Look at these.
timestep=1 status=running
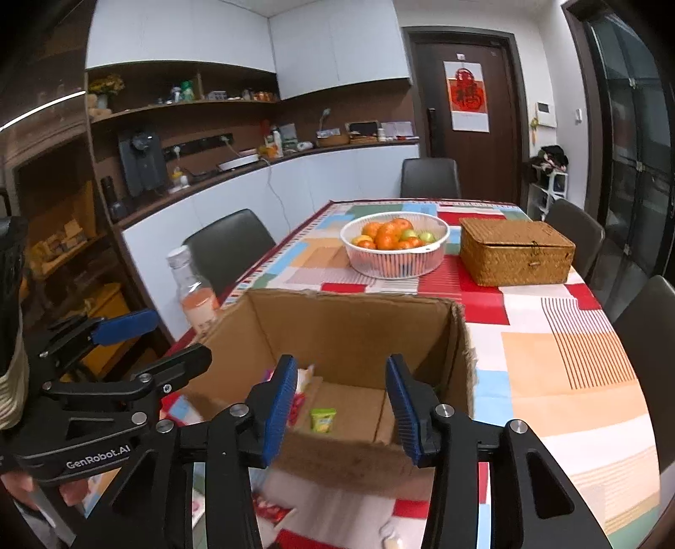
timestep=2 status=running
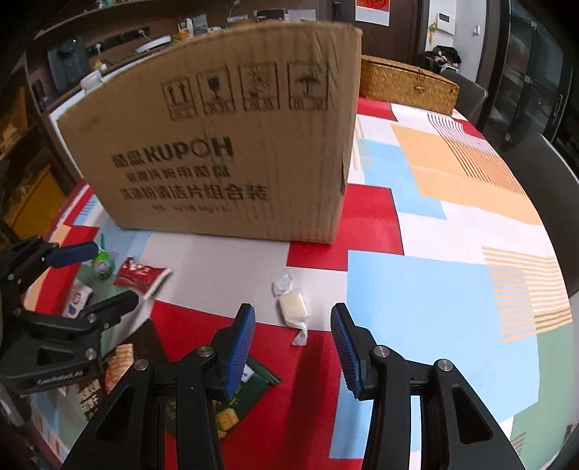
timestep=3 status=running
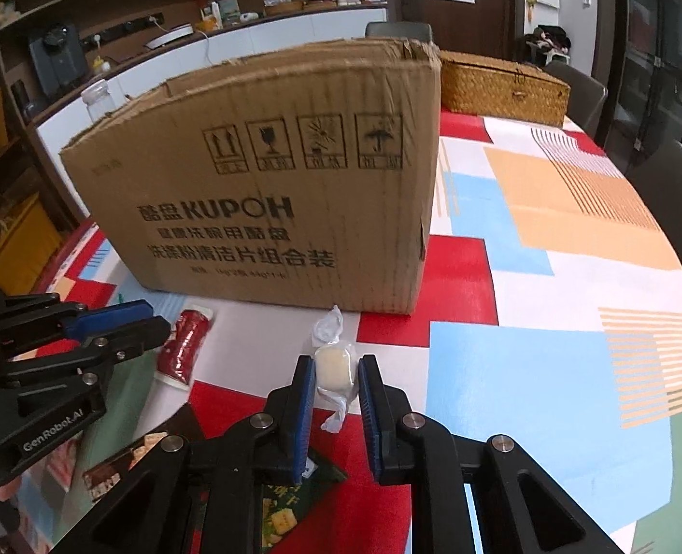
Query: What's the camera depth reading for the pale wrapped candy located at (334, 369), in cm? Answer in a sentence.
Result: The depth is 12.2cm.
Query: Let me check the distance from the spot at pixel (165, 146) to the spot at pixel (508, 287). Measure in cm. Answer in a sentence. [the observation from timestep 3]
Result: I get 23.4cm.
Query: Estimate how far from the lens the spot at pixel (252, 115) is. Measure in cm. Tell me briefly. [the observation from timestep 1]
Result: 175.0cm.
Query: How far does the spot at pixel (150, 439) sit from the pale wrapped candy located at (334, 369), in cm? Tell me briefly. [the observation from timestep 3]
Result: roughly 13.0cm
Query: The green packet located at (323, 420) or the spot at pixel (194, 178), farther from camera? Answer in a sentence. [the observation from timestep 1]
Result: The spot at pixel (194, 178) lies farther out.
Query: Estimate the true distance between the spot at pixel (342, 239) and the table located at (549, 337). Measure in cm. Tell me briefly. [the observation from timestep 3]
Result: 15.9cm or so.
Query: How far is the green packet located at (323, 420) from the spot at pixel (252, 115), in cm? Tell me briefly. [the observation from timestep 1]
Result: Estimated: 231.9cm.
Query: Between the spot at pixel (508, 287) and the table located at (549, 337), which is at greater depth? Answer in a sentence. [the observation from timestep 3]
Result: That's the spot at pixel (508, 287).
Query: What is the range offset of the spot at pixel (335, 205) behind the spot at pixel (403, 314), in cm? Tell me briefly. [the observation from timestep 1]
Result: Roughly 89.7cm farther from the camera.
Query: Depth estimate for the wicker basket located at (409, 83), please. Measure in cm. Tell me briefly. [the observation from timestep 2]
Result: Roughly 33.5cm.
